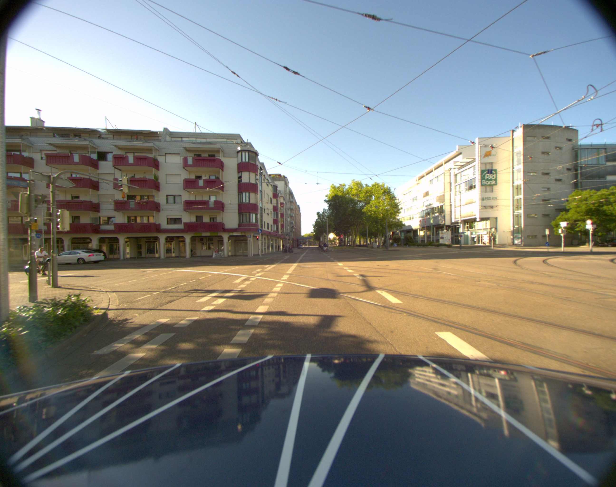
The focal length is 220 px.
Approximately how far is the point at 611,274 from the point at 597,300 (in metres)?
7.05

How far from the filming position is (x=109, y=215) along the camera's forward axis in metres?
28.1

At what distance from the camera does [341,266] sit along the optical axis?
16852 mm

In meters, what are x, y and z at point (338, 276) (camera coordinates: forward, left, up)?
(11.85, -1.62, -1.65)

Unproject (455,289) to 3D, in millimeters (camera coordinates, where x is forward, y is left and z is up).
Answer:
(7978, -5384, -1584)

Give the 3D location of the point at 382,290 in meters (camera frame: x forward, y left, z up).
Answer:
(7.97, -2.68, -1.64)

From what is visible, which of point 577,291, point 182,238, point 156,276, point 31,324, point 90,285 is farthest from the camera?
point 182,238

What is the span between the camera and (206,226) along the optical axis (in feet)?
91.8

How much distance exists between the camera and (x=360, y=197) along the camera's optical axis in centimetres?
6569

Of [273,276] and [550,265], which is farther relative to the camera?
[550,265]

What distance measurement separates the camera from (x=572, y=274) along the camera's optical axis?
34.1ft

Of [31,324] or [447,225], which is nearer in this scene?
[31,324]

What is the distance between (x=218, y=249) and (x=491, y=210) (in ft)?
192

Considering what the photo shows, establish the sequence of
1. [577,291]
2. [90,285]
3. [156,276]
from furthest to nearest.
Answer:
[156,276]
[90,285]
[577,291]

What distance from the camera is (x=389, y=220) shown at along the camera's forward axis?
48.9m

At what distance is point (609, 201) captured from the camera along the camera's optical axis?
124 ft

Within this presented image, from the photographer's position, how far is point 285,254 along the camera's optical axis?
33645 millimetres

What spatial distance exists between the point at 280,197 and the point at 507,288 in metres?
51.7

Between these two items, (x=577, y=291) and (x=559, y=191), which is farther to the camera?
(x=559, y=191)

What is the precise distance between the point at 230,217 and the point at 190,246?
6713 mm

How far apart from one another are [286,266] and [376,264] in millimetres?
7522

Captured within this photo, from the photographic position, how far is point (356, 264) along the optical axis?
59.5 ft

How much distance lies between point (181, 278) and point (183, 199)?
21.7 m
